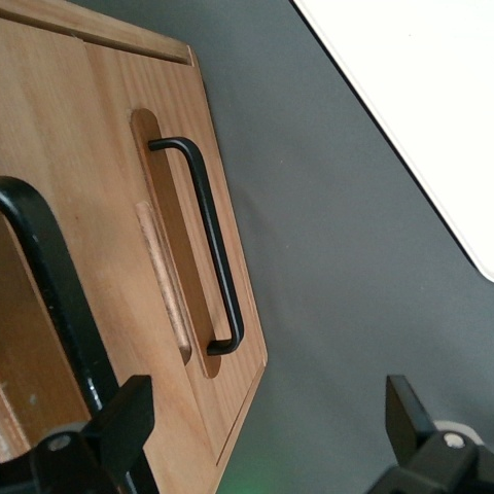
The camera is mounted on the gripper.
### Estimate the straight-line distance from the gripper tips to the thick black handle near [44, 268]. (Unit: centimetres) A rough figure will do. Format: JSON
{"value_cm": 9}

